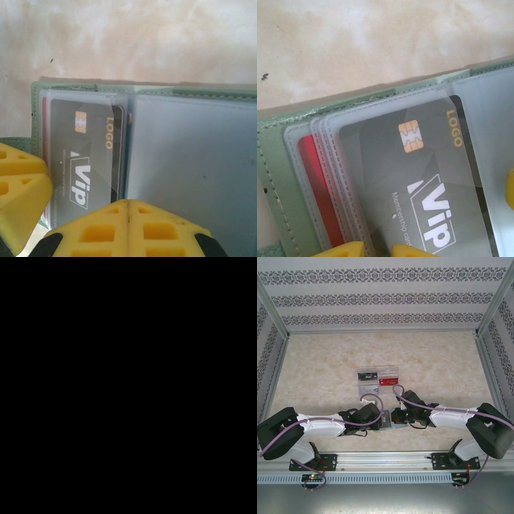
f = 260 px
Question: If I'm looking through this camera, how far away is the grey VIP credit card at column 433, row 178? Tell me briefly.
Answer: 103 mm or so.

Question: Hey, is the red card at column 318, row 184 within 20 mm of your fingertips right now?
Answer: No.

Question: Side offset from my fingertips to the grey VIP credit card at column 433, row 178? Tell me briefly.
Answer: 22 mm right, approximately.

Question: From the hand camera, give the grey VIP credit card at column 433, row 178's vertical offset from the gripper centerline. Tell me briefly.
Answer: It's 20 mm up.

